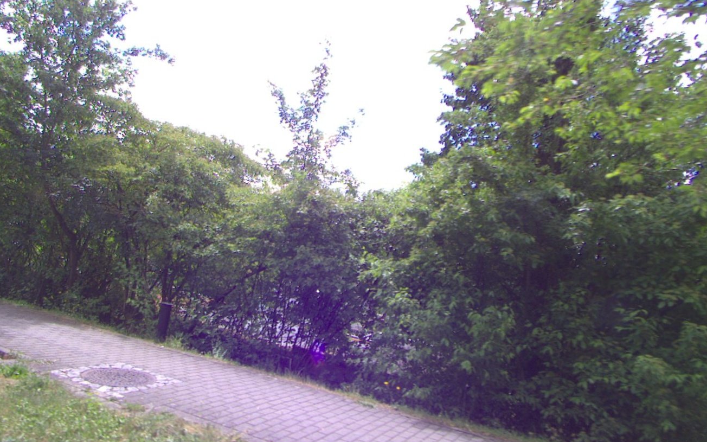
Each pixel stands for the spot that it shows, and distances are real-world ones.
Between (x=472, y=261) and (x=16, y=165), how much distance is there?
959 cm

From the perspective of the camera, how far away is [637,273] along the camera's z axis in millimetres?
6270

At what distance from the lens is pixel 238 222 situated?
336 inches

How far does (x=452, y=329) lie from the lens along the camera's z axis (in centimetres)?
618

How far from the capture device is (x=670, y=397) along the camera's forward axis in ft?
18.3

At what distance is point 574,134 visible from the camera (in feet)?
13.2

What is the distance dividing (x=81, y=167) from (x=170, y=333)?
3682 mm

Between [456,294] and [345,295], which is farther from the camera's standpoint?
[345,295]

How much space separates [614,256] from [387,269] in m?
2.83

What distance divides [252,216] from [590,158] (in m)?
5.01

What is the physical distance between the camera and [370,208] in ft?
28.4

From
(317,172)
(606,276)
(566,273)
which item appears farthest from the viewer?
(317,172)

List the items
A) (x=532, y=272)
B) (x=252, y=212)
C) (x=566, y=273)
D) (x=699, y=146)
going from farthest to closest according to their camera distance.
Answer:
(x=252, y=212) > (x=566, y=273) > (x=532, y=272) > (x=699, y=146)

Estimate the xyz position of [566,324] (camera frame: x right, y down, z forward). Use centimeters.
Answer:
(251, 119, 656)

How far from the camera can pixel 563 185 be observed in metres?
6.36

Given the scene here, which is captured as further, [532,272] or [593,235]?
[532,272]

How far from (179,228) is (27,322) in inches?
103

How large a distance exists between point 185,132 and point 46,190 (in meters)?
2.92

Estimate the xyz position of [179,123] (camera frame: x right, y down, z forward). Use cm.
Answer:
(-332, -177, 1004)

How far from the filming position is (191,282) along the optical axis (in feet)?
30.7

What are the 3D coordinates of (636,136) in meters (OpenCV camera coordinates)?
(1.70, -0.48, 3.47)

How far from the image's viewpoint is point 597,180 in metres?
6.56

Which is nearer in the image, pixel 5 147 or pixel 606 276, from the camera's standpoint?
pixel 606 276
